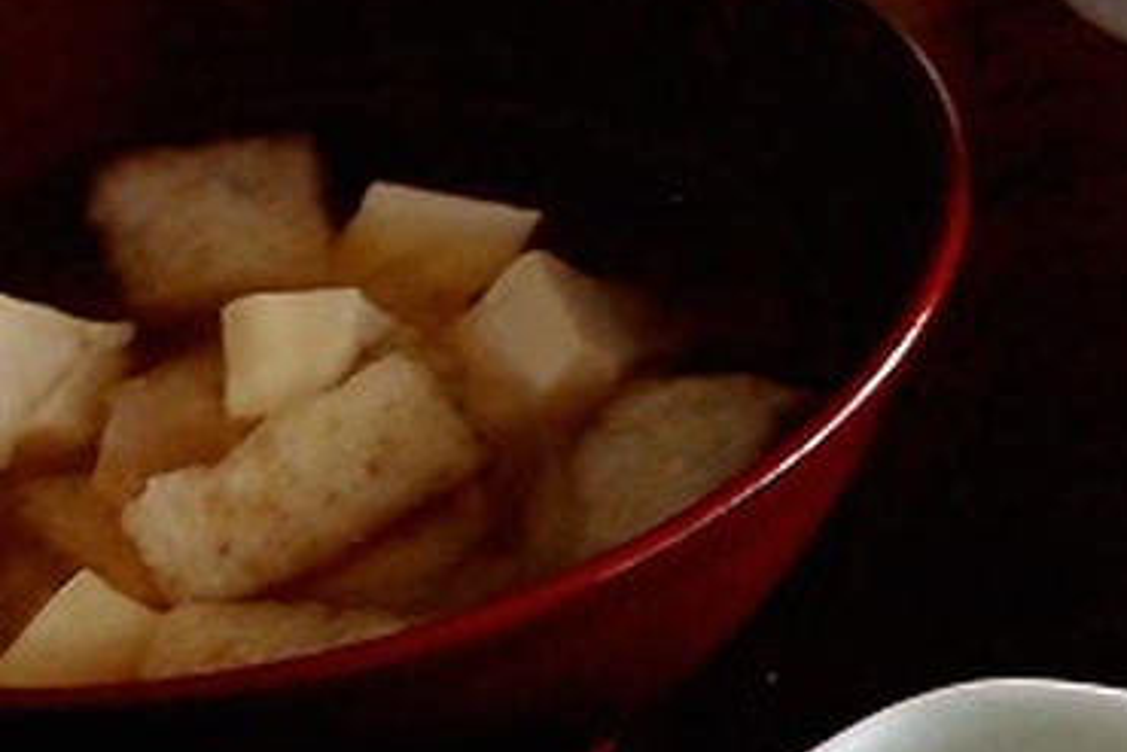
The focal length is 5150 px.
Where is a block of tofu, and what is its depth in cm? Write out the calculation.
Position in the image: (306, 485)
Endpoints: (144, 561), (458, 406)
Size in pixels = √((458 - 144)² + (561 - 406)²) = 350 px
Actual size ≈ 2.9 cm
Distance = focal length × actual size / size in pixels = 5150 × 2.9 / 350 = 42.7 cm
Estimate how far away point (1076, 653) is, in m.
0.455
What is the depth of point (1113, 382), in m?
0.491
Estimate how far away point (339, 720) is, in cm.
38.9
